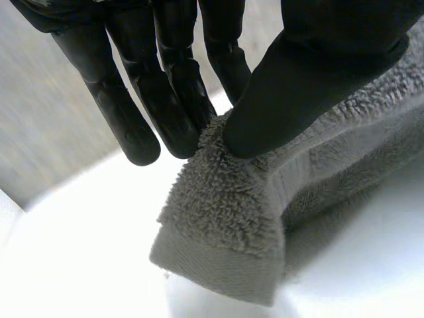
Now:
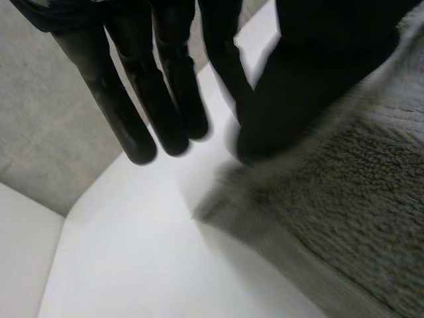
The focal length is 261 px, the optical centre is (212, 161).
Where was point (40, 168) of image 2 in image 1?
[17, 168]
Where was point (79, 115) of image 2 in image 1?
[62, 136]
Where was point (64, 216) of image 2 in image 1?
[21, 208]
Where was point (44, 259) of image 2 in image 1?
[4, 238]
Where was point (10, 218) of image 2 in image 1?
out of view
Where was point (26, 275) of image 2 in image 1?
out of view
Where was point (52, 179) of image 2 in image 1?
[24, 178]
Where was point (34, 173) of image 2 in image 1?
[11, 171]
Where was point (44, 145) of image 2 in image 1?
[27, 151]
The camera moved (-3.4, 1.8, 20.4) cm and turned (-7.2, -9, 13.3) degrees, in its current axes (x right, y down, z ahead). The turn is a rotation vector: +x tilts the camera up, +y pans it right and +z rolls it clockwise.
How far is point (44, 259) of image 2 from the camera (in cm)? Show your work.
Match in image 1: (4, 238)
Lens distortion: small
Corrected for the turn = (4, 238) rotated by (7.2, 9, -13.3) degrees = (85, 233)
Parallax in x = 85 - 44 = 41 px
Pixels from centre = 85 - 212 = -127 px
Depth = (focal length * move right - pixels from centre * move ahead) / parallax = (261 * (-3.4) - (-127) * 20.4) / 41 = (-887.4 - (-2590.8)) / 41 = 1703.4 / 41 = 41.5 cm
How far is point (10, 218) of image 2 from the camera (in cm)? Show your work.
Match in image 1: out of view, so can't triangulate
Estimated depth: about 42.6 cm
